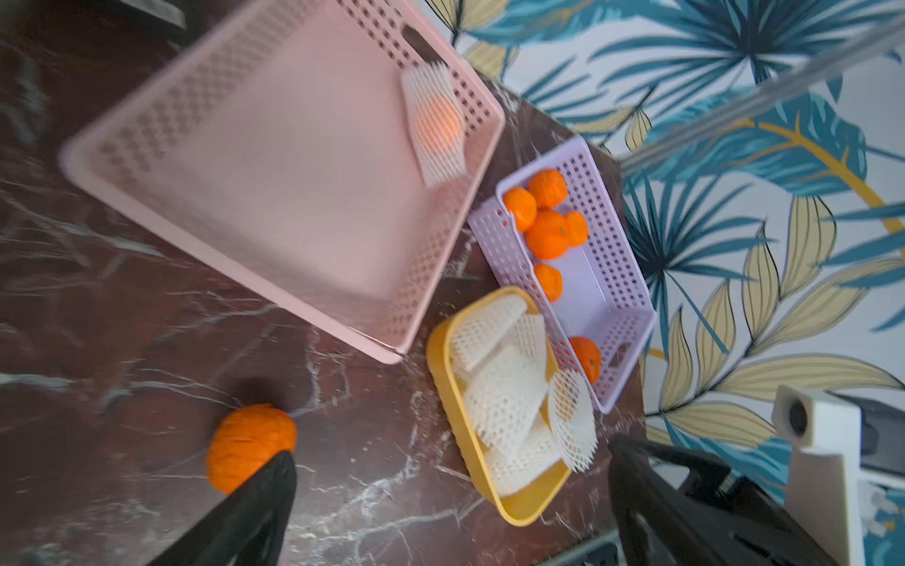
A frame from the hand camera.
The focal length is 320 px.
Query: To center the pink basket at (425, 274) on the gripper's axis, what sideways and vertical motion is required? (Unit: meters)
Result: Move the gripper 0.027 m to the left and 0.058 m down.
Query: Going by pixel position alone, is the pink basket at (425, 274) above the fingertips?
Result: Yes.
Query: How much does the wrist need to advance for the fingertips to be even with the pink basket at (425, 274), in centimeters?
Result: 24.3 cm in the pointing direction.
